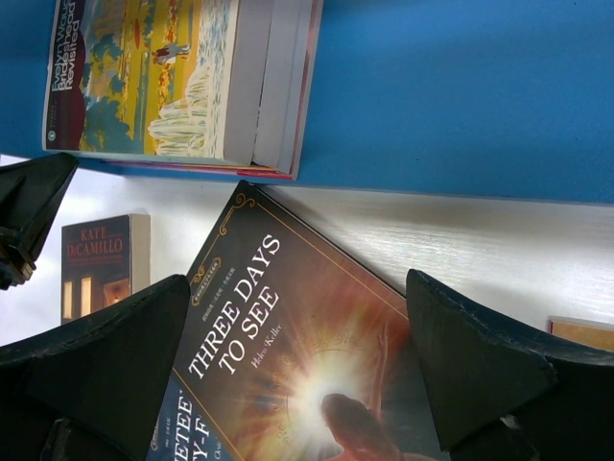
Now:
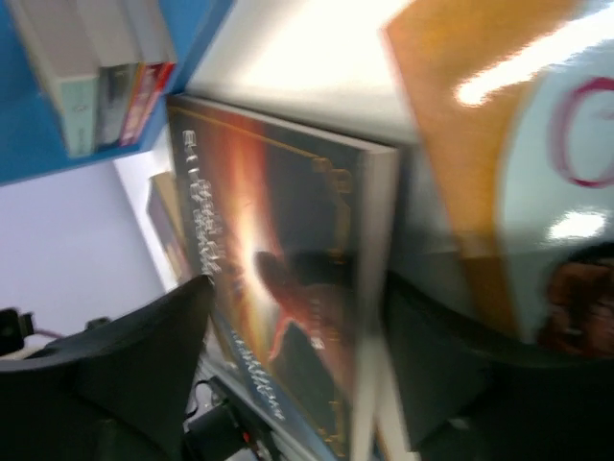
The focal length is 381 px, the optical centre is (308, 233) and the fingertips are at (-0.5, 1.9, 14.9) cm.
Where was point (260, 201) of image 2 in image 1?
[372, 359]
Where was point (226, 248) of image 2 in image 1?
[271, 362]
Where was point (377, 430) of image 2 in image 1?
out of view
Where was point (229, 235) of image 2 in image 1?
[287, 355]
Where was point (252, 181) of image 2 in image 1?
[368, 338]
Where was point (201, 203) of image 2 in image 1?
[250, 303]
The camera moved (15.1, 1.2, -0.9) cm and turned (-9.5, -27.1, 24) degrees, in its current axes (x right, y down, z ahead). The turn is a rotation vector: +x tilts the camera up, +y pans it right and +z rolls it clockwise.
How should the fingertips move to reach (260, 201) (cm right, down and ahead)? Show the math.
In image 1: (372, 359)
Lens distortion: small
With the camera's turn undone = (372, 359) rotated by (9.5, 27.1, -24) degrees = (626, 228)
Disparity in x = 626 − 260 = 366 px
Pixels from centre = 626 − 308 = 318 px
Depth = (focal length × move right − pixels from centre × move ahead) / disparity = (381 × 15.1 − 318 × (-0.9)) / 366 = (5753.1 − (-286.2)) / 366 = 6039.3 / 366 = 16.5 cm
Right of the camera = (x − centre x) × depth / focal length = (260 − 308) × 16.5 / 381 = -2.1 cm
Down from the camera = (y − centre y) × depth / focal length = (201 − 233) × 16.5 / 381 = -1.4 cm
From the fingertips = (right, down, depth) − fingertips = (-2.1, -1.4, 16.5) − (-0.5, 1.9, 14.9) = (-1.6, -3.3, 1.6) cm
Would closing now pinch that exact spot? no
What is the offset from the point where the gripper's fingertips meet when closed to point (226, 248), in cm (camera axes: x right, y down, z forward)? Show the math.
In image 1: (271, 362)
Lens distortion: small
With the camera's turn undone = (271, 362) rotated by (9.5, 27.1, -24) degrees = (499, 269)
Disparity in x = 499 − 226 = 273 px
Pixels from centre = 499 − 308 = 191 px
Depth = (focal length × move right − pixels from centre × move ahead) / disparity = (381 × 15.1 − 191 × (-0.9)) / 273 = (5753.1 − (-171.9)) / 273 = 5925 / 273 = 21.7 cm
Right of the camera = (x − centre x) × depth / focal length = (226 − 308) × 21.7 / 381 = -4.7 cm
Down from the camera = (y − centre y) × depth / focal length = (248 − 233) × 21.7 / 381 = 0.9 cm
From the fingertips = (right, down, depth) − fingertips = (-4.7, 0.9, 21.7) − (-0.5, 1.9, 14.9) = (-4.2, -1.0, 6.8) cm
Would closing now pinch that exact spot? no
